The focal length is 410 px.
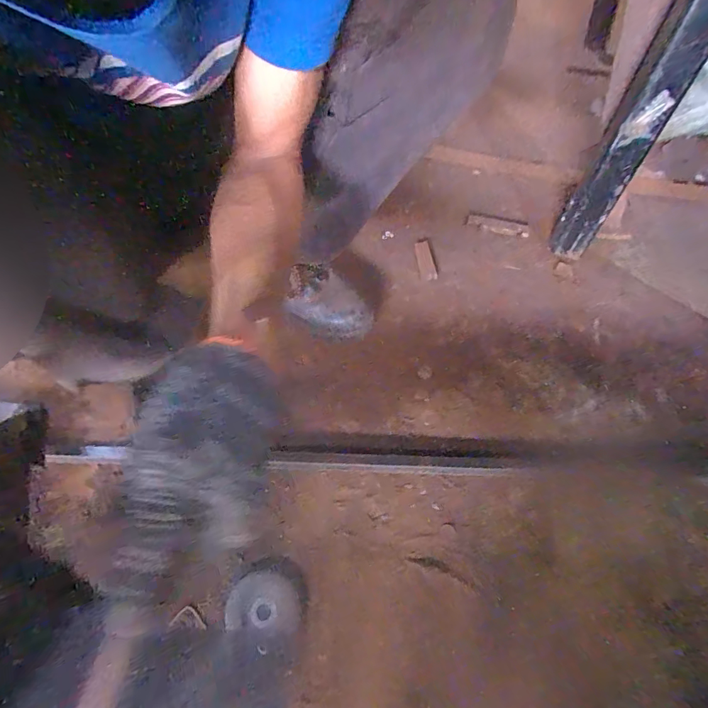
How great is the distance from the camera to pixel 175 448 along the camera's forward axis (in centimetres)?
16.8

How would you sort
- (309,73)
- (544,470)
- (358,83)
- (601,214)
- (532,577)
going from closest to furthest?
(309,73) < (358,83) < (532,577) < (544,470) < (601,214)

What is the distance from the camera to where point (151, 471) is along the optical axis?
0.536 feet

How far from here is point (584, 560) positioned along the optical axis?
1.580 ft

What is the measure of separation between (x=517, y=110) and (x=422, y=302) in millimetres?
528

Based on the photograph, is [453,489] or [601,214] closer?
[453,489]

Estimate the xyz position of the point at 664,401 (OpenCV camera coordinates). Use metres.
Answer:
(0.440, 0.067, 0.581)

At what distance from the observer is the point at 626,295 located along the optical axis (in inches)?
25.54

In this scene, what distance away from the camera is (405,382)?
1.923 ft

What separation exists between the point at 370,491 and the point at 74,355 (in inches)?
14.41

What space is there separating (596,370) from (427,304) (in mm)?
264

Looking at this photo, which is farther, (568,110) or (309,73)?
(568,110)

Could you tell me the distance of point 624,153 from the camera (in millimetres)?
535

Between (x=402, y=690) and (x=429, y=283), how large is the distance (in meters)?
0.529

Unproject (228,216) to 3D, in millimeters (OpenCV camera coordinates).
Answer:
(-97, -106, 316)

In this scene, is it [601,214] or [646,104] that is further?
[601,214]

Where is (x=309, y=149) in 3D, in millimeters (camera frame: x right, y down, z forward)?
(-41, -190, 381)

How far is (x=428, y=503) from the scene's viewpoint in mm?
510

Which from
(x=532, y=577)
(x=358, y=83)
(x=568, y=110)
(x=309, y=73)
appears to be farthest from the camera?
(x=568, y=110)

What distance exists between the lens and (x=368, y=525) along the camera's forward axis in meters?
0.503

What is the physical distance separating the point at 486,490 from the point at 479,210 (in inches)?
19.23

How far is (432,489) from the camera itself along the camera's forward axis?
515 millimetres
